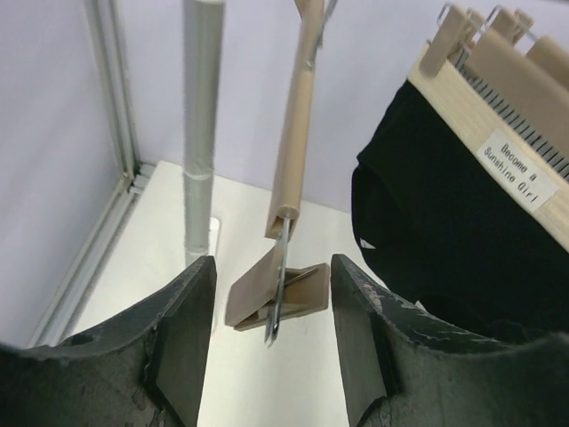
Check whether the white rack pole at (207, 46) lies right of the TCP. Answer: No.
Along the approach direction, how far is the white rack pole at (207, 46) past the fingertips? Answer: About 0.101 m.
